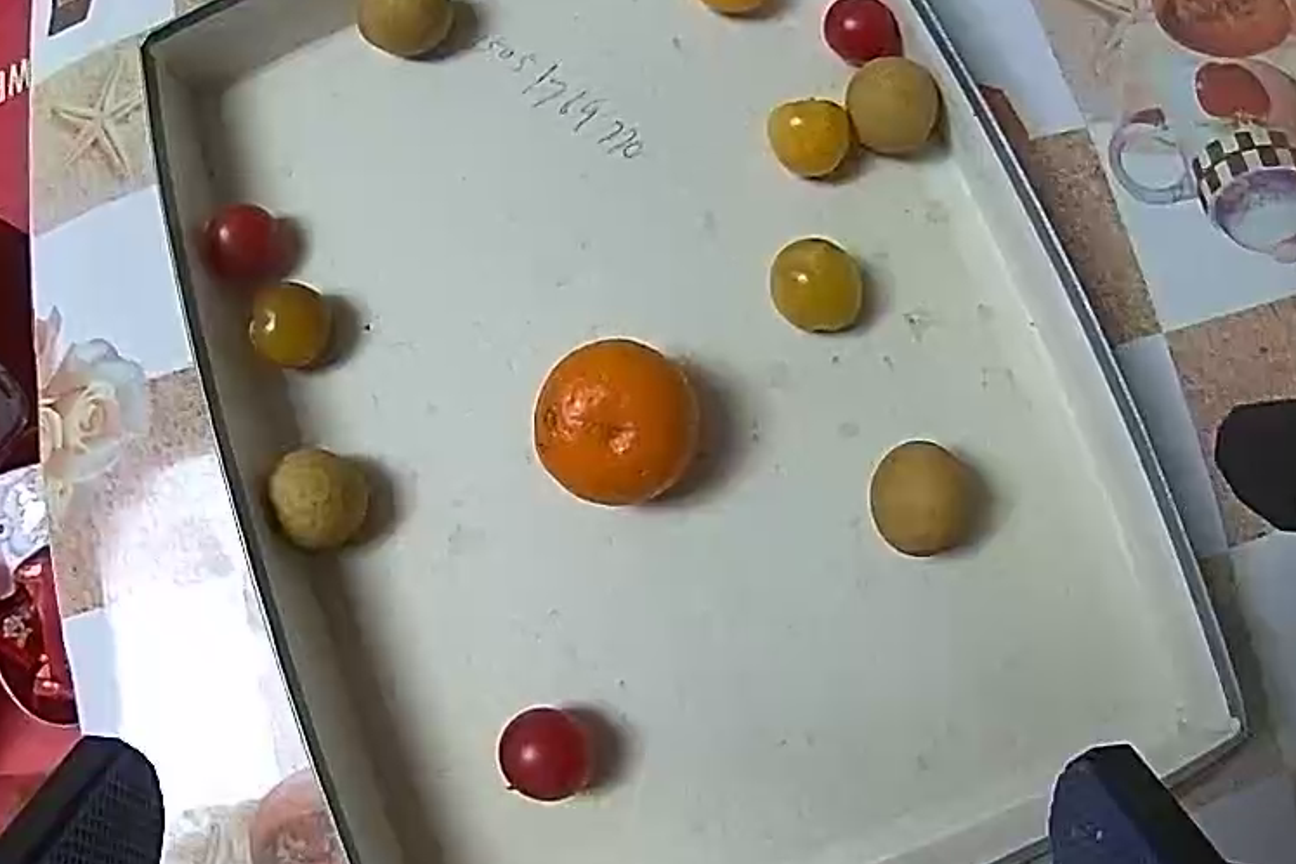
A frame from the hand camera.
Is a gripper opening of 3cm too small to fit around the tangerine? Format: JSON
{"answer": true}
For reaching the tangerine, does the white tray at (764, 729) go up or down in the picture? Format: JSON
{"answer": "up"}
